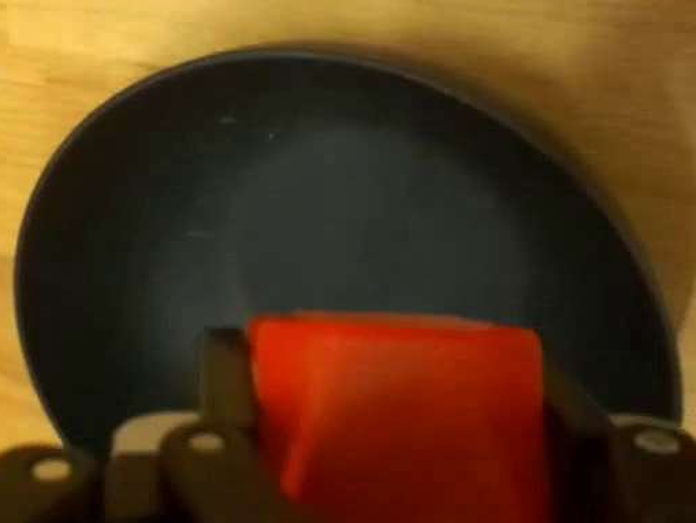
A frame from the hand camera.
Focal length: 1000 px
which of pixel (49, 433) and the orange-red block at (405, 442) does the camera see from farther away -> Pixel (49, 433), by depth.
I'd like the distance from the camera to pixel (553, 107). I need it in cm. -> About 28 centimetres from the camera.
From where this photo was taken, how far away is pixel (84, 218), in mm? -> Around 279 millimetres.
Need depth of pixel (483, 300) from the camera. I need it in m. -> Pixel (483, 300) sits about 0.31 metres away.
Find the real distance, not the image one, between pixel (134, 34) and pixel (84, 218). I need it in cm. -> Close to 6 centimetres.
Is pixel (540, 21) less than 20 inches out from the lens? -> yes
